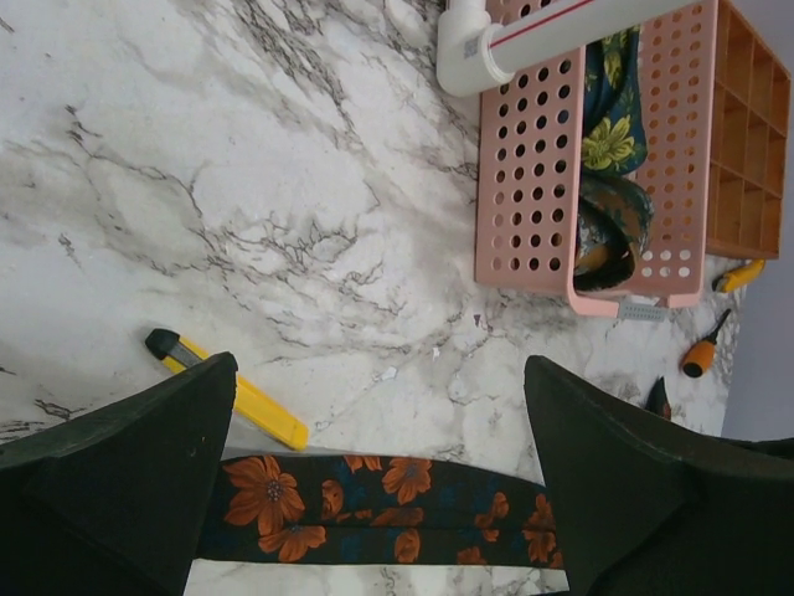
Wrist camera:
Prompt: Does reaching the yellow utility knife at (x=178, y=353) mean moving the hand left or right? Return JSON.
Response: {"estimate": "left"}

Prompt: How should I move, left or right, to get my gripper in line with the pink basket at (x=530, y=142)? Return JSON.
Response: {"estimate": "right"}

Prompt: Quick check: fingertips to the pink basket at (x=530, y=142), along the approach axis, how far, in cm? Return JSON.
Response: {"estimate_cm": 19.7}

